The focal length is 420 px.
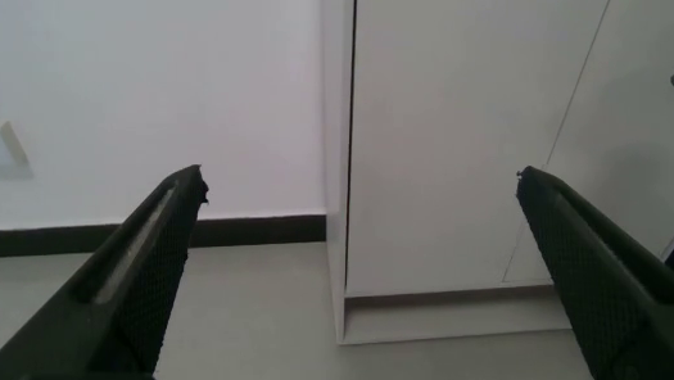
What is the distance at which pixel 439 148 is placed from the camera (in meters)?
0.536

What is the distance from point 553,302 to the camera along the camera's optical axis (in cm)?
86.8

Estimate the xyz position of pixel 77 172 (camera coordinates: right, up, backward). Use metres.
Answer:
(-0.524, 0.035, -0.822)

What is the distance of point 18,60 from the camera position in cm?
69.6

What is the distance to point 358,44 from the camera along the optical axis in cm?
44.6

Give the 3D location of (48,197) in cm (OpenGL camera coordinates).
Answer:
(-60.3, -1.5, -84.6)

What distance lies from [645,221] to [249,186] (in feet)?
2.330

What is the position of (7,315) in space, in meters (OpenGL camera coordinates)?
(-0.657, -0.249, -0.801)

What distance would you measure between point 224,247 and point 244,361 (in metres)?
0.281

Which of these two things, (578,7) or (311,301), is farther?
(311,301)

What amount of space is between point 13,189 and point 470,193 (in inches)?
34.65

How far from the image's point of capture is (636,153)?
1.884ft

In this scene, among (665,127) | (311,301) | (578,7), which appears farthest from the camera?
(311,301)

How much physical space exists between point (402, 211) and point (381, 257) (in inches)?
3.64

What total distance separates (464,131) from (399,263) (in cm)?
23.6

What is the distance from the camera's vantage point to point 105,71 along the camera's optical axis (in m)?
0.721

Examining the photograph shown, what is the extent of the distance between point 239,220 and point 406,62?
578 millimetres

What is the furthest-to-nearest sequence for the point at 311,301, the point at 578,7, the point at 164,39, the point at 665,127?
the point at 311,301
the point at 164,39
the point at 665,127
the point at 578,7

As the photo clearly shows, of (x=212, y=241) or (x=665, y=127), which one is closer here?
(x=665, y=127)

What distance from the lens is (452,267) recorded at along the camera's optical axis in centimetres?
67.5

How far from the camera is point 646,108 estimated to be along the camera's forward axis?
535 mm

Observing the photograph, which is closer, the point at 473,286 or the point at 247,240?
the point at 473,286

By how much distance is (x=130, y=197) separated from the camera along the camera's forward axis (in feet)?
2.835
